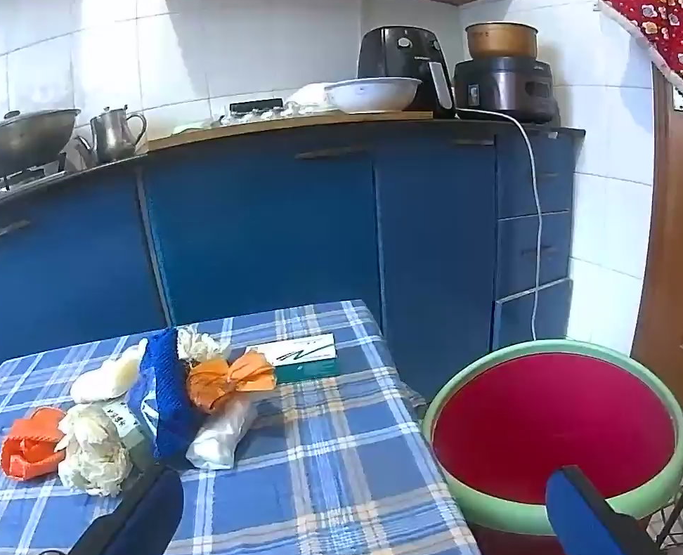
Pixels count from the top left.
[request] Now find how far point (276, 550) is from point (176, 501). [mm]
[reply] 149 mm
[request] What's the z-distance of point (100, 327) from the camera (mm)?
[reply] 701 mm
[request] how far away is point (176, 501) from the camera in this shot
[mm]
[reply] 96 mm
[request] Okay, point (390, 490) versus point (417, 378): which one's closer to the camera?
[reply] point (390, 490)
